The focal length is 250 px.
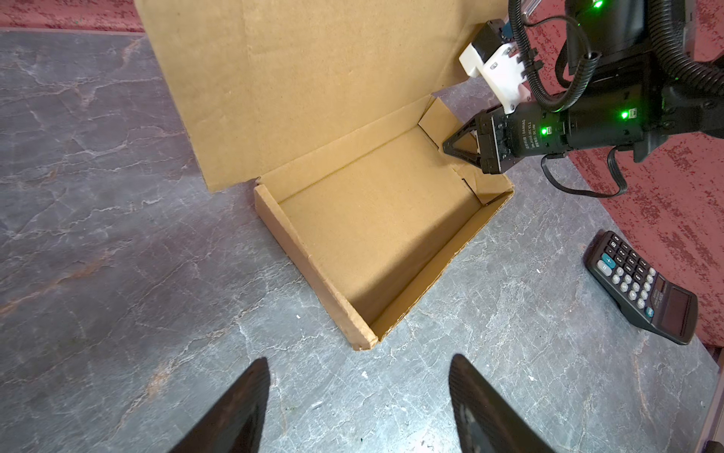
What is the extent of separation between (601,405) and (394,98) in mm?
433

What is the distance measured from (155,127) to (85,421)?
23.7 centimetres

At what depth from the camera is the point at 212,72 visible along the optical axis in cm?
12.6

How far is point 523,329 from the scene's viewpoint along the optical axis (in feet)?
1.058

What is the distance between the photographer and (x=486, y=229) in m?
0.369

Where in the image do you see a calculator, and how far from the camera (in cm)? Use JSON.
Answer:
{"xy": [642, 286], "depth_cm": 40.4}

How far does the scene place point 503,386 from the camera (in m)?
0.283

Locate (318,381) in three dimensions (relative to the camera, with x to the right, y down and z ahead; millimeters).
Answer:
(-36, 129, 225)

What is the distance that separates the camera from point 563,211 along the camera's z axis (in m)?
0.451

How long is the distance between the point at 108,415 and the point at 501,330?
0.372 m

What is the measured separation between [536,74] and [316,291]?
299mm

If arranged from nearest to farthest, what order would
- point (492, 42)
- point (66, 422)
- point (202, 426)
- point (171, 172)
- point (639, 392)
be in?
1. point (202, 426)
2. point (66, 422)
3. point (171, 172)
4. point (492, 42)
5. point (639, 392)

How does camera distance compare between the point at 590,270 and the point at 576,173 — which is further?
the point at 576,173

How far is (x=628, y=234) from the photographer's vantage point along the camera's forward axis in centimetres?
53.5

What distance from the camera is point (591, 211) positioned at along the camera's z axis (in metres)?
0.481

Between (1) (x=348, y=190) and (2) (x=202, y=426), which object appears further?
(1) (x=348, y=190)

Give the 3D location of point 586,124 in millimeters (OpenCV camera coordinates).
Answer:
(208, -86, 233)

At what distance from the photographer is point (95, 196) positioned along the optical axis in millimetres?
222
